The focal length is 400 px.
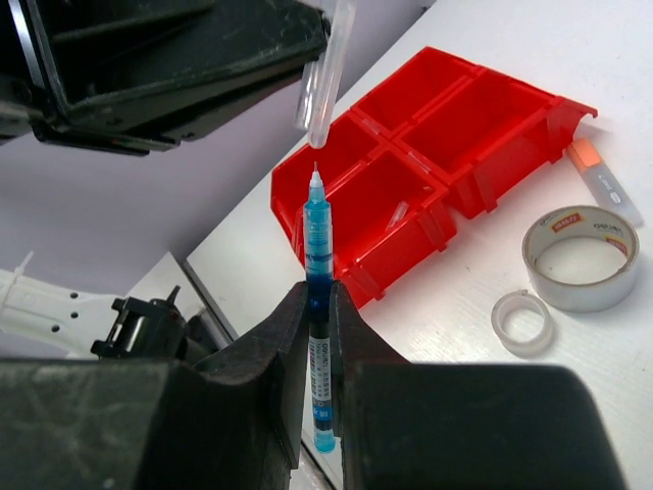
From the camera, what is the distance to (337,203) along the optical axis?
487 millimetres

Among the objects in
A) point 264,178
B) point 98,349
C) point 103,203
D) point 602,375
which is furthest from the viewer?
point 264,178

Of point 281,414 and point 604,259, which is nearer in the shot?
point 281,414

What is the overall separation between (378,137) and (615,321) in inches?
12.30

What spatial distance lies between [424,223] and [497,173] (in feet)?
0.317

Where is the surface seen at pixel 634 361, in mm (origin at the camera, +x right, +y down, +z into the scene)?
(230, 92, 304)

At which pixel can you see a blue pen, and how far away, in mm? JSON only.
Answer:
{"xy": [318, 255], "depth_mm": 135}

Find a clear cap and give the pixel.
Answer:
[325, 77]

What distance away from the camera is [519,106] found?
19.03 inches

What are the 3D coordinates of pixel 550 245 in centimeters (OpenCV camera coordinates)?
(20.8, 0.3, 38.5)

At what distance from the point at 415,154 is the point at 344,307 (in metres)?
0.359

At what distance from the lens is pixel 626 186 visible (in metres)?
0.385

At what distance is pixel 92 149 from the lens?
146 millimetres

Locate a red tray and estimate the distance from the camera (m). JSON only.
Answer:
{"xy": [480, 101], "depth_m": 0.484}

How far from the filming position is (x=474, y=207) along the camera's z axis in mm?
441

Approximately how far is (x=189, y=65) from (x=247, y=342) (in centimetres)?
8.6

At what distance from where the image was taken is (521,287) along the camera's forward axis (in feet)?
1.251

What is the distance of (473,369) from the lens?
0.110 ft

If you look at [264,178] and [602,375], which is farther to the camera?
[264,178]

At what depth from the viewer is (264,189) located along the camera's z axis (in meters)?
0.703
